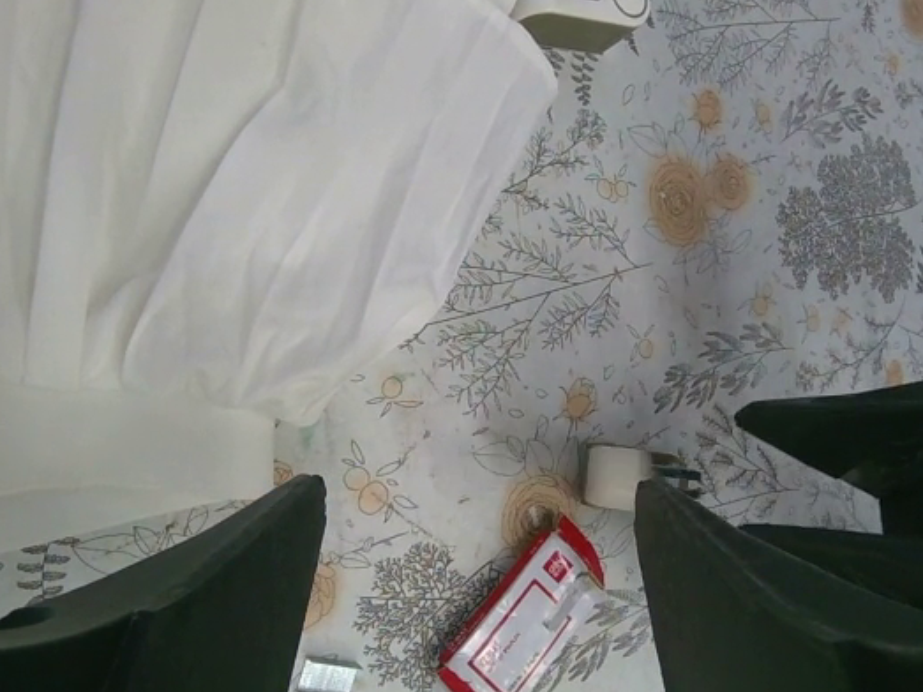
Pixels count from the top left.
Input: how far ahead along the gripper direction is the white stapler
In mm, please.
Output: 217 mm
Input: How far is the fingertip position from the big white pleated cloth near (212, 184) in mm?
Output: 118 mm
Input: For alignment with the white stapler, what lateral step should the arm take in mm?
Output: 40 mm to the right
